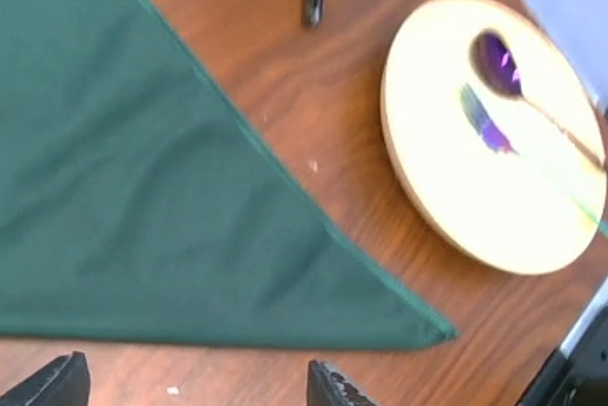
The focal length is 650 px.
The utensil at column 493, row 60 right of the gripper? (yes/no)
yes

From the tips of the fingers, how far forward along the approach axis is the utensil at column 493, row 60? Roughly is fine. Spell it out.
thirty-four centimetres

